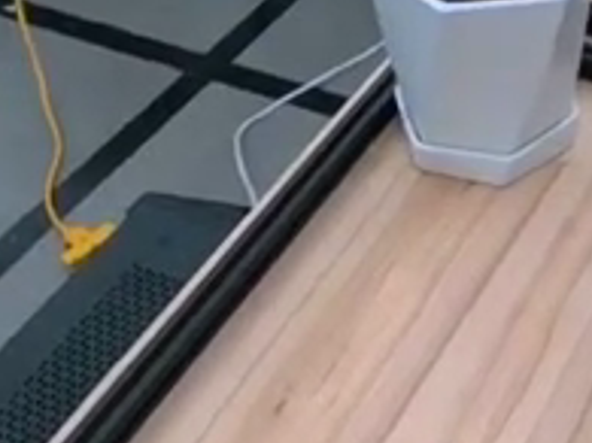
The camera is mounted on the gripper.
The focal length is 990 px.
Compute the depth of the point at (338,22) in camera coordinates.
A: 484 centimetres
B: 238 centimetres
B
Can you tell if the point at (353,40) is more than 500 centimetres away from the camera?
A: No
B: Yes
A
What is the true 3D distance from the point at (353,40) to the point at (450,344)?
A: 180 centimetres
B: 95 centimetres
A
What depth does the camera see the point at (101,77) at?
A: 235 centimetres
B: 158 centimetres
A
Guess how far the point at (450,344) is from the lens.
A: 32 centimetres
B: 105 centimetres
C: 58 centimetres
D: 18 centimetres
C
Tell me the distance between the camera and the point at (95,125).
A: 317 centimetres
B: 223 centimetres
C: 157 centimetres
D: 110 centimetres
B
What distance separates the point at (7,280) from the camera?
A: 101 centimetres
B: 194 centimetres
B
